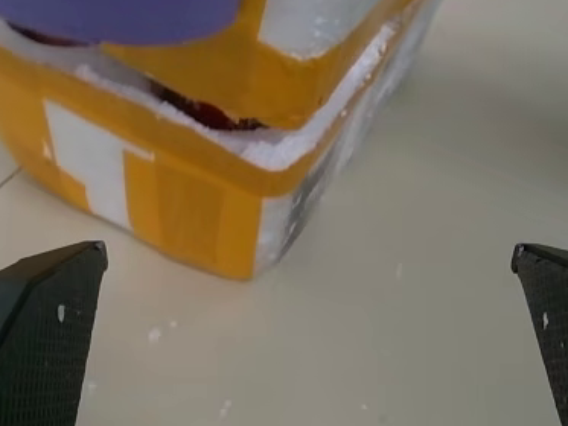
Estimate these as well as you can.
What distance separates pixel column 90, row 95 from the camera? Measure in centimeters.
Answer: 22.2 centimeters
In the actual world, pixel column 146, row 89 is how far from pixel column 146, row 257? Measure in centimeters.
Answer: 10.9 centimeters
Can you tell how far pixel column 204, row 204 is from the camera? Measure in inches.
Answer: 9.6 inches
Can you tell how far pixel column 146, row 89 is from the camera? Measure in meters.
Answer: 0.214 meters
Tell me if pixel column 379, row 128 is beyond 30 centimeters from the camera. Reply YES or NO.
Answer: YES
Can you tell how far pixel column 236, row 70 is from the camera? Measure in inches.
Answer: 7.1 inches
